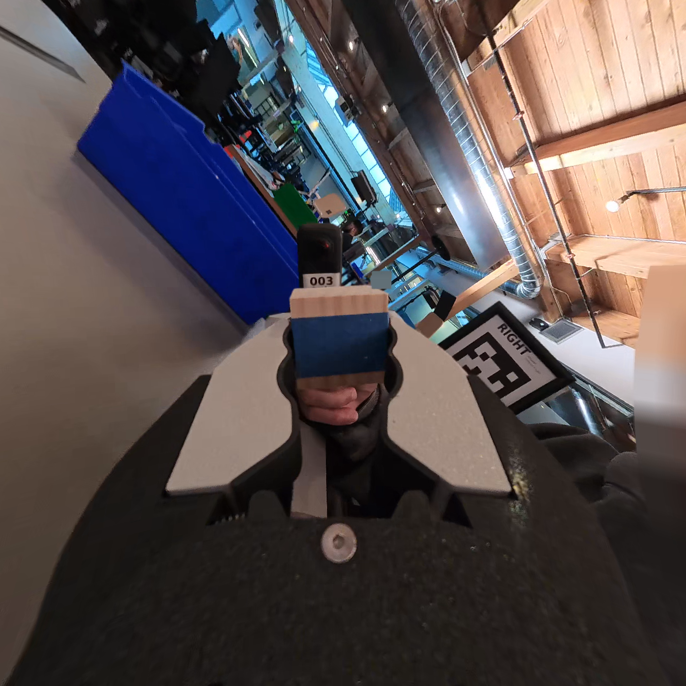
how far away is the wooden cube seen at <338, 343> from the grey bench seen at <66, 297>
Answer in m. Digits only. 0.21
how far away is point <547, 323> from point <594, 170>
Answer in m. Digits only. 2.12
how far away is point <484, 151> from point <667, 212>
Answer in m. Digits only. 1.83
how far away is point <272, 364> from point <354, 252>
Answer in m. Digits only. 3.86
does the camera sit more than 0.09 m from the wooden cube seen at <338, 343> yes
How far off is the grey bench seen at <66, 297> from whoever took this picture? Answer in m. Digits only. 0.20
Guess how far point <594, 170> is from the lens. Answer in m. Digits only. 2.98
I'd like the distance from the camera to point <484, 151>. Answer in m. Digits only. 3.35
